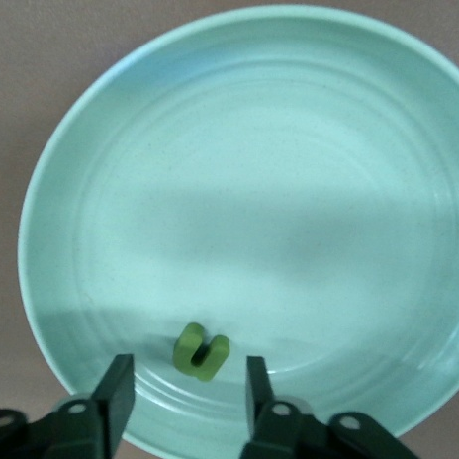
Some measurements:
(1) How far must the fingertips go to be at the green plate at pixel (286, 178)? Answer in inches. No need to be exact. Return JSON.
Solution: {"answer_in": 4}
